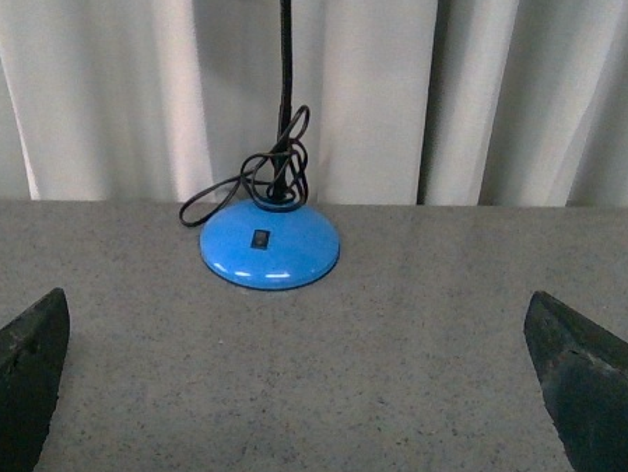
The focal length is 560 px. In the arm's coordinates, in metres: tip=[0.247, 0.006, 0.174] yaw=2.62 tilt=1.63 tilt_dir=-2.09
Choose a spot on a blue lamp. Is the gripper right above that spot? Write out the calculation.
Blue lamp: at (269, 244)
Where the gripper would land: below the image
Offset right in the image ≈ 0.010 m
Offset up in the image ≈ 0.360 m
Image right, in the arm's axes = (cos(yaw), sin(yaw)) = (cos(2.62), sin(2.62)) = (-0.867, 0.498)
Image up, in the arm's axes = (-sin(yaw), cos(yaw)) = (-0.498, -0.867)
Move = offset right * image right + offset up * image up = 0.010 * (-0.867, 0.498) + 0.360 * (-0.498, -0.867) = (-0.188, -0.307) m
New position = tip + move = (0.247, 0.006) + (-0.188, -0.307) = (0.059, -0.301) m
Distance to move = sqrt((-0.188)^2 + (-0.307)^2) = 0.360 m
Lined up (within 0.02 m)? 0.360 >= 0.02, so no
